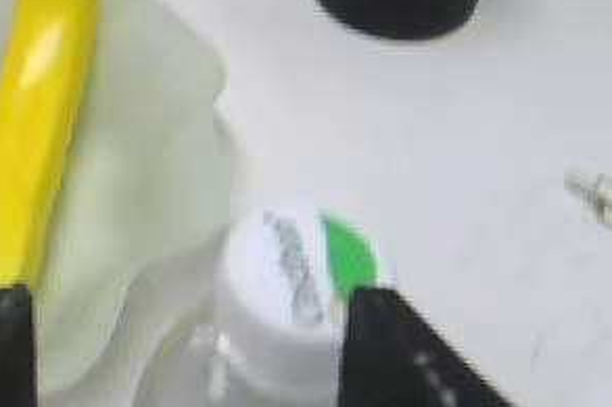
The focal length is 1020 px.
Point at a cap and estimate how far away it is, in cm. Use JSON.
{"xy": [295, 264], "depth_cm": 18.1}
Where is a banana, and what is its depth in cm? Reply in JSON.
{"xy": [44, 72], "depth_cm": 37.9}
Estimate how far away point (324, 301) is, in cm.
17.7
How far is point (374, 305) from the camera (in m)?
0.111
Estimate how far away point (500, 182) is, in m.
0.406
